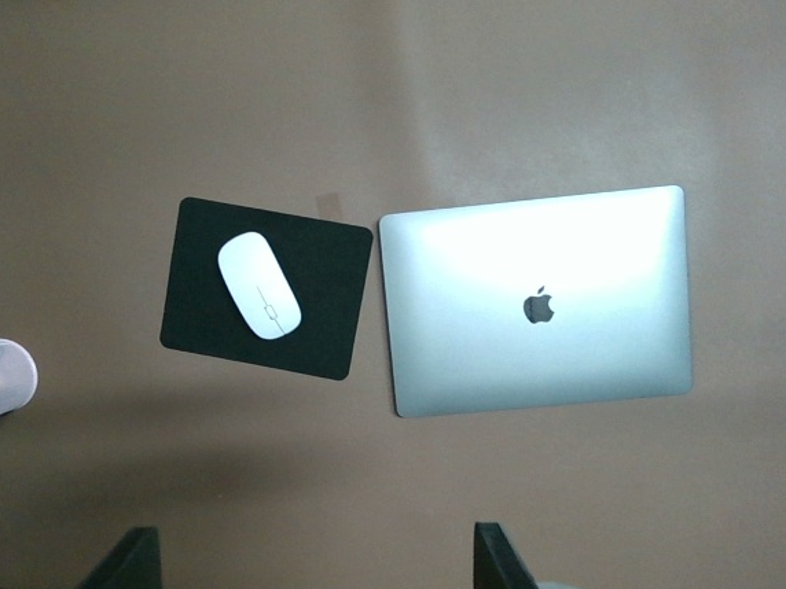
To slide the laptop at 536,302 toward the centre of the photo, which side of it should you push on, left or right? Right
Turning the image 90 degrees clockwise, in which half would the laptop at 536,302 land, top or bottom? Bottom
